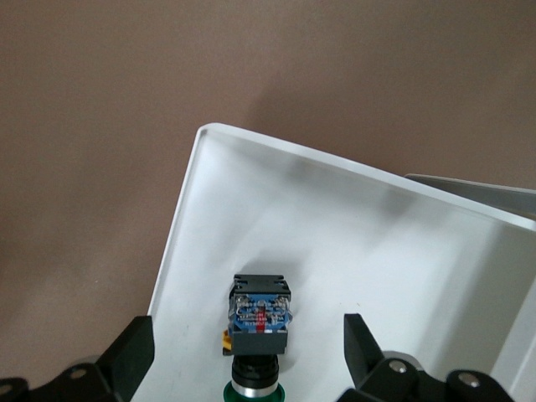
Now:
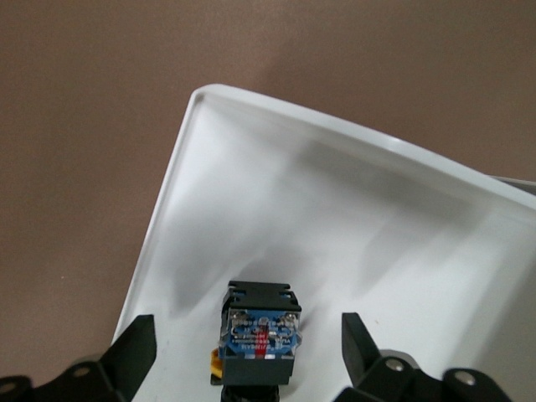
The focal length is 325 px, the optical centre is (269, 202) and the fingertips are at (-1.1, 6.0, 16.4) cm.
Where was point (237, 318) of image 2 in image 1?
[241, 301]
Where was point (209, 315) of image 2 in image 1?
[220, 301]
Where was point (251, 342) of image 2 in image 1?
[253, 319]
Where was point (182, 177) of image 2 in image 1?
[193, 195]
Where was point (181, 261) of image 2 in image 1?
[194, 260]
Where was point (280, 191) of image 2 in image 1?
[272, 200]
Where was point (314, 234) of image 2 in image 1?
[303, 234]
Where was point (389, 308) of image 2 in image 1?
[369, 293]
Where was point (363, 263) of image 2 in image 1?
[345, 256]
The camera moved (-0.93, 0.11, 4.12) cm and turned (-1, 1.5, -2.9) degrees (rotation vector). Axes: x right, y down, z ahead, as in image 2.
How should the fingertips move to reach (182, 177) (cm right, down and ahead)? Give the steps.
Same point in image 1: (193, 195)
Lens distortion: small
Without the rotation = (193, 195) rotated by (1, -1.5, 2.9) degrees = (185, 185)
Shift in y = 185 - 177 = 8 px, too small to triangulate
Estimated depth ≈ 17.8 cm
Right of the camera = (x - centre x) × depth / focal length = (182 - 269) × 17.8 / 325 = -4.8 cm
Down from the camera = (y - centre y) × depth / focal length = (177 - 202) × 17.8 / 325 = -1.4 cm
From the fingertips = (right, down, depth) - fingertips = (-4.8, -1.4, 17.8) - (-1.1, 6.0, 16.4) = (-3.7, -7.4, 1.4) cm
Between the fingers? no
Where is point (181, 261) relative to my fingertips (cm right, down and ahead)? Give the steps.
Same point in image 1: (194, 260)
Lens distortion: small, but the parallax is too slight for a reliable depth
Estimated depth ≈ 19.0 cm
Right of the camera = (x - centre x) × depth / focal length = (181 - 269) × 19.0 / 325 = -5.1 cm
Down from the camera = (y - centre y) × depth / focal length = (261 - 202) × 19.0 / 325 = 3.4 cm
From the fingertips = (right, down, depth) - fingertips = (-5.1, 3.4, 19.0) - (-1.1, 6.0, 16.4) = (-4.0, -2.6, 2.6) cm
Between the fingers? no
